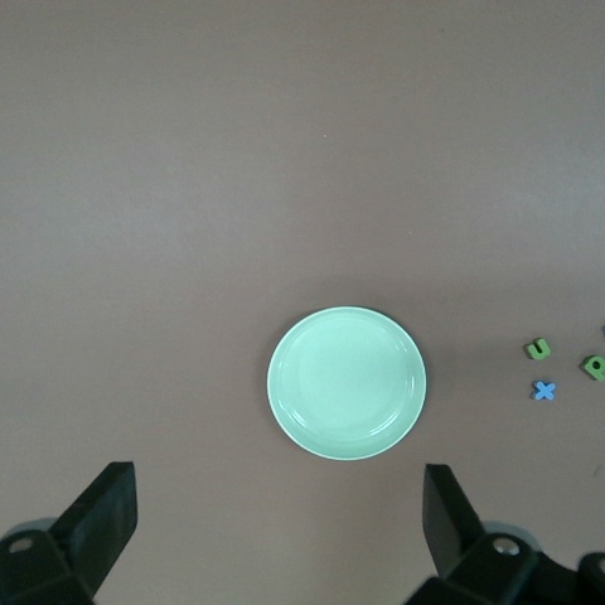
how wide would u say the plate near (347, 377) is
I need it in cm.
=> Probably around 19.9 cm.
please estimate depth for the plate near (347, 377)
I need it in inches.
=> Its depth is about 25.1 in.
